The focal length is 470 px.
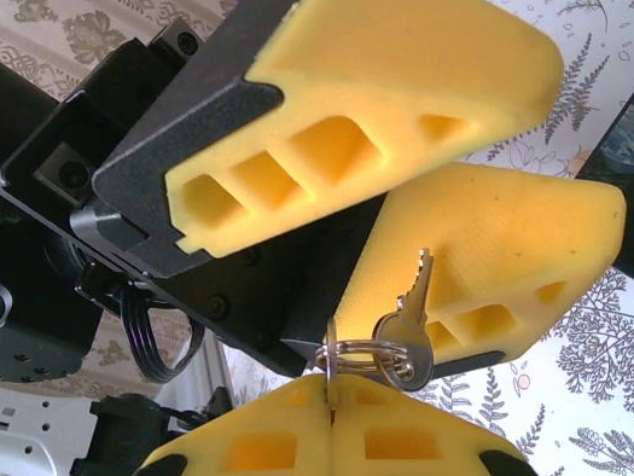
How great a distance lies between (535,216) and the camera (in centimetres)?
8.7

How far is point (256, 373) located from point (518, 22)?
0.493 metres

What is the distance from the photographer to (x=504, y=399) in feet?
0.833

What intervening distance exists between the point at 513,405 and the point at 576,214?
0.199 meters

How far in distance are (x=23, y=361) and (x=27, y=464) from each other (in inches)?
9.00

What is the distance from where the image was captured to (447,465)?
61 millimetres

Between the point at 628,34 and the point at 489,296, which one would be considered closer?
the point at 489,296

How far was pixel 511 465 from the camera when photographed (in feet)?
0.197

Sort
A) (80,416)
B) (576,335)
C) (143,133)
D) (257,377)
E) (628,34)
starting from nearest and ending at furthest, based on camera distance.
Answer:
(143,133), (576,335), (628,34), (80,416), (257,377)

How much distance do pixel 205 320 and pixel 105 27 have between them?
23.66 inches

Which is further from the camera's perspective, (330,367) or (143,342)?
(143,342)

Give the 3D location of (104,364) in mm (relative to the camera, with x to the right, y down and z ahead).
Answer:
(-335, 198, 752)

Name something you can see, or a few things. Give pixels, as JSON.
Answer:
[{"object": "key ring", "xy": [356, 353]}]

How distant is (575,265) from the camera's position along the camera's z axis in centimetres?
7.7

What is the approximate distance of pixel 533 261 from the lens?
8.2cm

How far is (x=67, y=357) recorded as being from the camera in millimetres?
201

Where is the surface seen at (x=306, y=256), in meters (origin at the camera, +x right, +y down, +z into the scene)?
(-0.003, 0.005, 0.133)

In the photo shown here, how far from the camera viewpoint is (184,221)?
0.253ft
